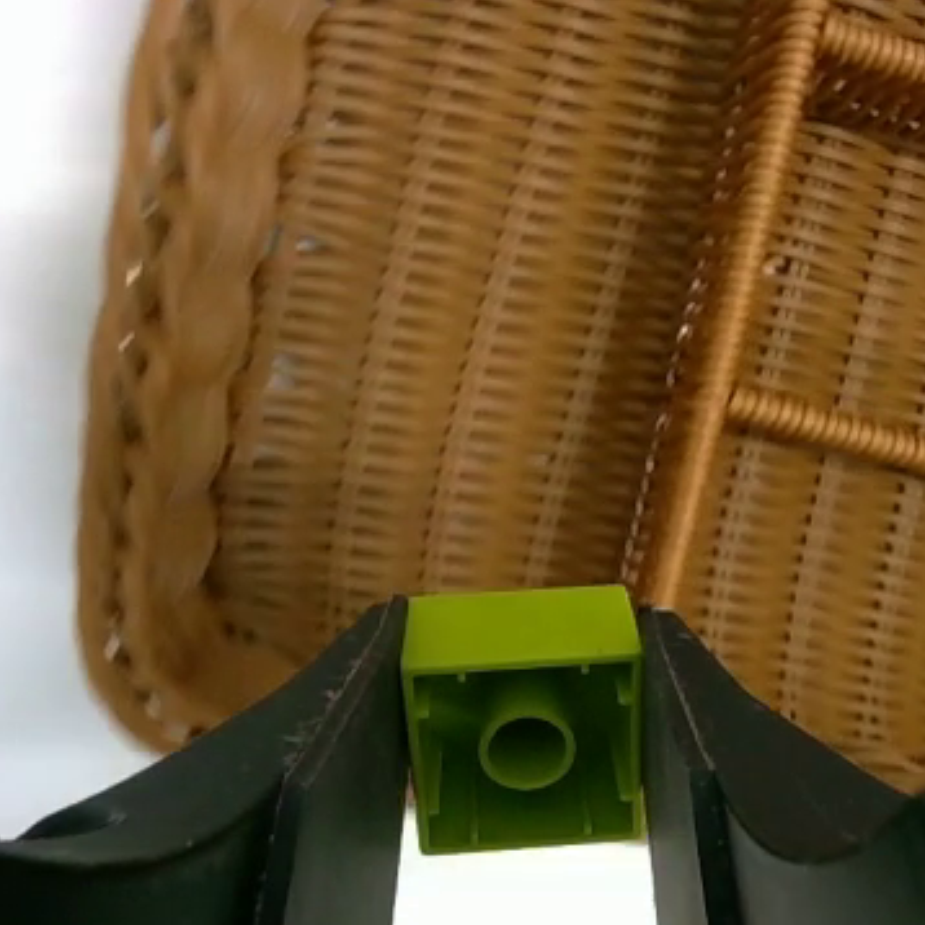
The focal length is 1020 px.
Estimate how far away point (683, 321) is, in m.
0.267
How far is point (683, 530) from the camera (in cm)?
22.7
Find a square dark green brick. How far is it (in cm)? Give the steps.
Location: (520, 678)
Edges: (517, 593), (530, 846)
Apparent size = √((530 − 517)² + (846 − 593)²) = 253 px
Physical size ≈ 3.5 cm
Distance from the camera = focal length × physical size ÷ apparent size = 1020 × 3.5 ÷ 253 = 14.1 cm
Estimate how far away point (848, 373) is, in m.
0.286
